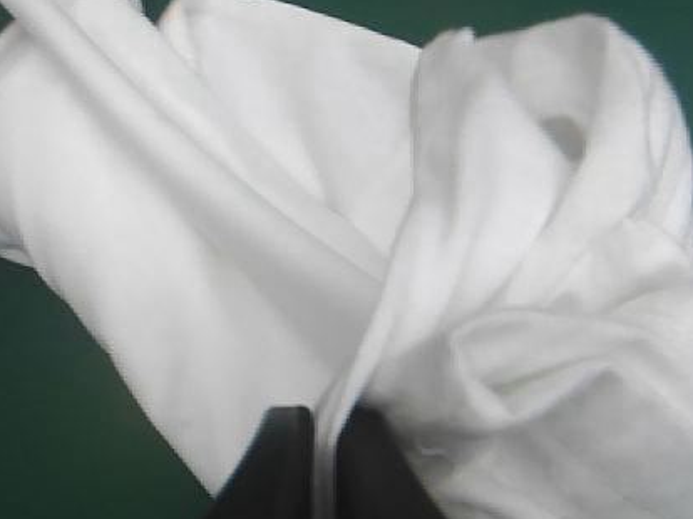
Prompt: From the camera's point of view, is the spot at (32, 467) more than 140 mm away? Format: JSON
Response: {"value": true}

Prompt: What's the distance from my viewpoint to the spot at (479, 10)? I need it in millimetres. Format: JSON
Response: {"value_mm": 310}

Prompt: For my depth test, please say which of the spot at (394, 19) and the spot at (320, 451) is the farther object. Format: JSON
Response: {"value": "spot at (394, 19)"}

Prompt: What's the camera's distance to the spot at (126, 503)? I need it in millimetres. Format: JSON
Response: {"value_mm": 290}

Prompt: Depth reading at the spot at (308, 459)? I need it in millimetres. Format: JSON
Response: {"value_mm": 103}

